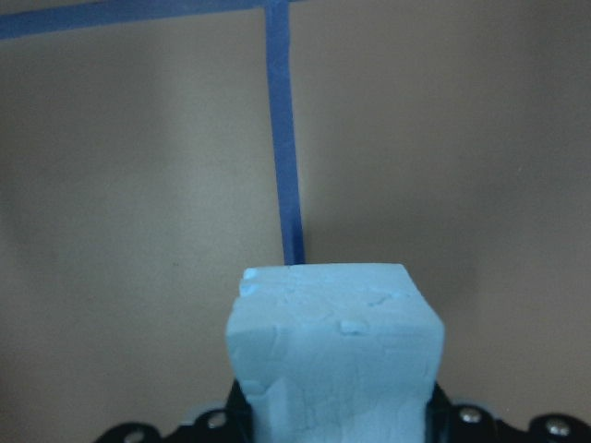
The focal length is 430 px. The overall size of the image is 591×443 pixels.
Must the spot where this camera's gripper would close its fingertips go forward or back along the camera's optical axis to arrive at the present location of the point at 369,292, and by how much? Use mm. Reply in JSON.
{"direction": "back", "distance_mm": 26}

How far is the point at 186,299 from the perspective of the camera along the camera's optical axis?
0.218 meters

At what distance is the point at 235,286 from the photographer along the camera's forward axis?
8.43 inches

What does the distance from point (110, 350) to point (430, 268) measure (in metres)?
0.171

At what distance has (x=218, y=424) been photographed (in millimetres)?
109

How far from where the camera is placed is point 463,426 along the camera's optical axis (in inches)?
4.14

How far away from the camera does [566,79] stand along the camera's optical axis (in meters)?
0.180

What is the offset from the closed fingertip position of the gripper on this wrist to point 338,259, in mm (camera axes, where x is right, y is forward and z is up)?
(8, 46, 39)

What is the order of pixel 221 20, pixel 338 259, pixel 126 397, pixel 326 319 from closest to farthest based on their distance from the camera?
pixel 326 319 < pixel 221 20 < pixel 338 259 < pixel 126 397

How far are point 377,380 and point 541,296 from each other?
0.417 feet

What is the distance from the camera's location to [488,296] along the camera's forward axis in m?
0.205

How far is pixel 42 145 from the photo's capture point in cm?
20.5

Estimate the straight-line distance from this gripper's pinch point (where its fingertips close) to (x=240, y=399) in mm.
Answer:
47

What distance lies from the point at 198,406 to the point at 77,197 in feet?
0.409

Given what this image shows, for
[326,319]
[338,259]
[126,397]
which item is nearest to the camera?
[326,319]

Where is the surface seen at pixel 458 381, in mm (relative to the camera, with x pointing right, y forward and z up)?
(81, 217, -81)

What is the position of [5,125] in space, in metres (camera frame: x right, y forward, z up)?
(-0.140, 0.204, 0.046)

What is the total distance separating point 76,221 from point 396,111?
16.2 cm

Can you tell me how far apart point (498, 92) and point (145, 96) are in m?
0.155

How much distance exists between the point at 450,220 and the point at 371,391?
0.105 m

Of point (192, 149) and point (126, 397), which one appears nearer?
point (192, 149)

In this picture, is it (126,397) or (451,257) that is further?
(126,397)

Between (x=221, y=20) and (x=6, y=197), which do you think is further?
(x=6, y=197)

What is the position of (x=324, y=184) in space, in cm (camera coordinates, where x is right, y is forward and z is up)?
(1.3, 19.8, 1.7)

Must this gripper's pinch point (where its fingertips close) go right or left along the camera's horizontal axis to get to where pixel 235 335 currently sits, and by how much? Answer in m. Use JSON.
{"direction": "left", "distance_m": 0.029}

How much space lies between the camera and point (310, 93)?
0.621 ft

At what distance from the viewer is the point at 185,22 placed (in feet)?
0.611
